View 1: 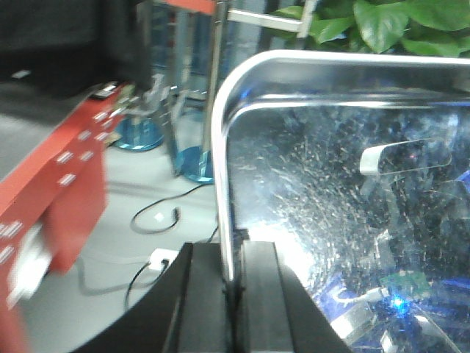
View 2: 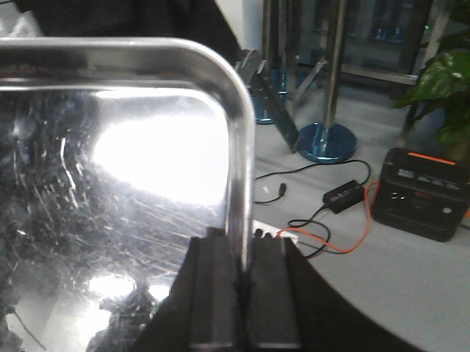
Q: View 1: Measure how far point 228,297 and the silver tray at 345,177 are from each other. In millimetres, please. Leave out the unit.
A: 116
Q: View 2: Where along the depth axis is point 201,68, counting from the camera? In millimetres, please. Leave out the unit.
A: 163
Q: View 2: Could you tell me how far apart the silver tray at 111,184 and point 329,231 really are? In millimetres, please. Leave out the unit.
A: 1294
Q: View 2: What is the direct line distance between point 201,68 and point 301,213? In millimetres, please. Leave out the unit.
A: 1334
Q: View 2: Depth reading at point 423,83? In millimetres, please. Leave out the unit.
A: 1218
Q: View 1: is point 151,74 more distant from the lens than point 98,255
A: No.
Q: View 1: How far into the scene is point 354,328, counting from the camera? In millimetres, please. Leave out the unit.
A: 167
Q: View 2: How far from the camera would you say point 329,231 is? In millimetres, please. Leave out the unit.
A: 1381
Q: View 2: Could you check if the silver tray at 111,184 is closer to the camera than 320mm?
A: Yes.
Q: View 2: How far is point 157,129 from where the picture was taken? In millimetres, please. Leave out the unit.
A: 181
